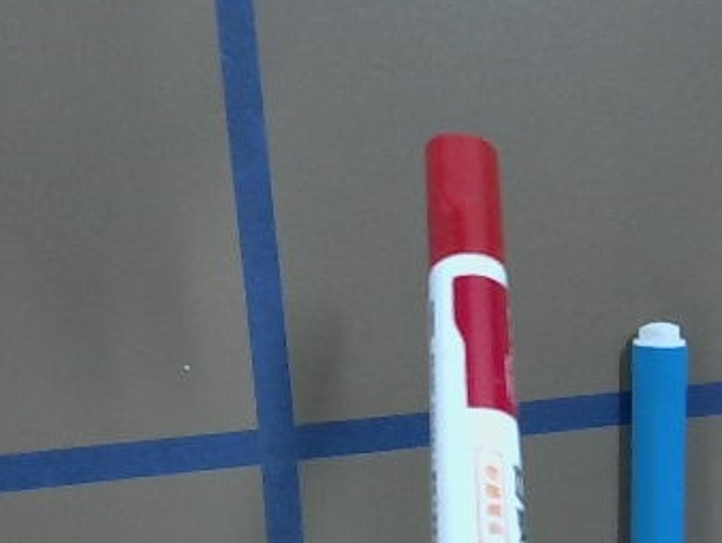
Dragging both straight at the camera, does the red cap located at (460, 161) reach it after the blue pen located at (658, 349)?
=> No
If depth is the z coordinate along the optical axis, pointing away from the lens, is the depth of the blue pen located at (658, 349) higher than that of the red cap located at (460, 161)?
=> Yes
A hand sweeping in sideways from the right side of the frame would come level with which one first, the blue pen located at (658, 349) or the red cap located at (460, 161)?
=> The blue pen
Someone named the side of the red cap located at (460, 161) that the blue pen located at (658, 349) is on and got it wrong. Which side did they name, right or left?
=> Left
